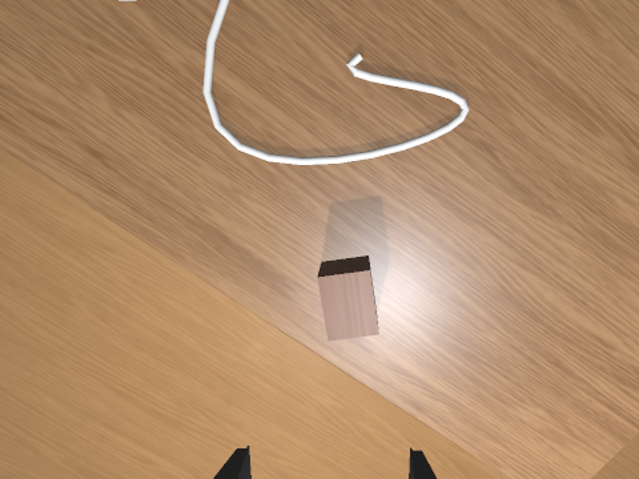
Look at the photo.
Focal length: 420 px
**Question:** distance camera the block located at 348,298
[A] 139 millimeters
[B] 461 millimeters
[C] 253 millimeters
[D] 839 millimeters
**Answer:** C

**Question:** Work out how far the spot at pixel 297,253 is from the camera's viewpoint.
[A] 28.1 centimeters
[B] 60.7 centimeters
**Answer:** A

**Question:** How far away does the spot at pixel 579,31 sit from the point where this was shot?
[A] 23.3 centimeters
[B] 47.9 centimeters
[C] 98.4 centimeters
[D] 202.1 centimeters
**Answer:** A

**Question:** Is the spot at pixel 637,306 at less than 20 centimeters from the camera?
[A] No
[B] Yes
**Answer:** A

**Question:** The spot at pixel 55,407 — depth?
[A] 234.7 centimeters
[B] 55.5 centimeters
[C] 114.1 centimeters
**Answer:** C

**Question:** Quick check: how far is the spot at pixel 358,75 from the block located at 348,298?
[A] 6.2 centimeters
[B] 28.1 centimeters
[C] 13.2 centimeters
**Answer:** C

